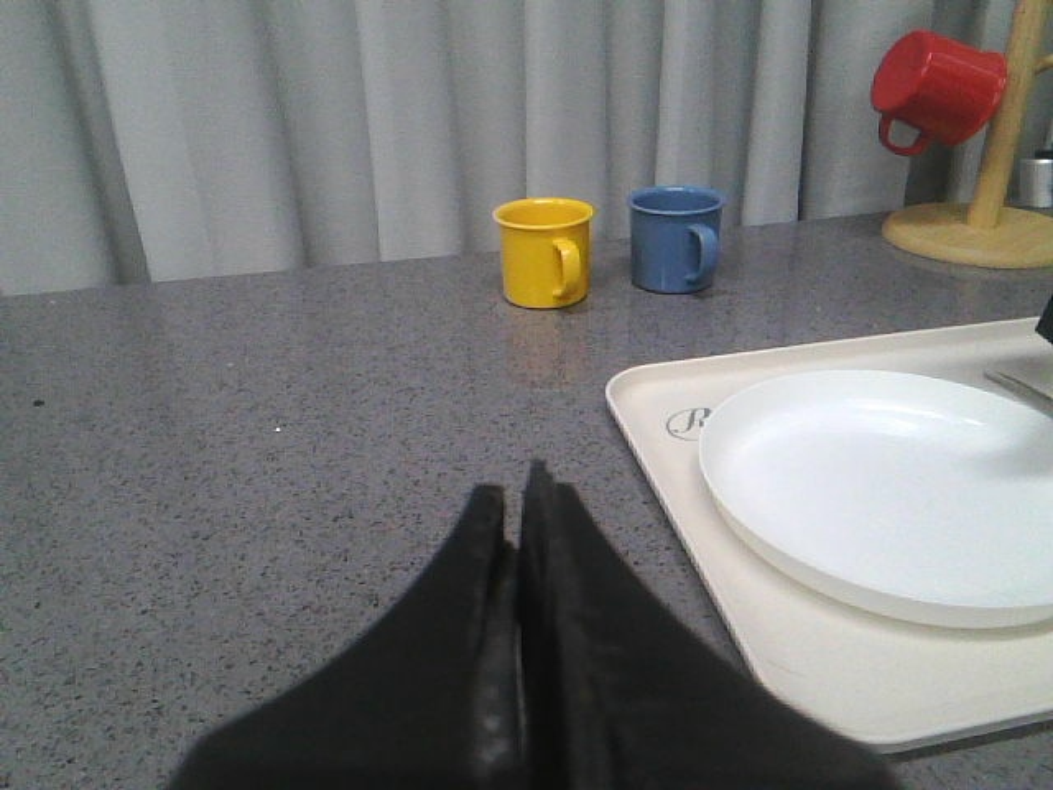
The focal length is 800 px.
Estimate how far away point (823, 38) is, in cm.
73.3
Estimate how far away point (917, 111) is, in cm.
63.4
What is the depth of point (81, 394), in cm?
52.2
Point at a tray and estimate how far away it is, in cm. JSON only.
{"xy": [788, 660], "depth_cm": 30.1}
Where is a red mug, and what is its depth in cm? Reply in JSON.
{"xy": [933, 88], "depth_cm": 61.7}
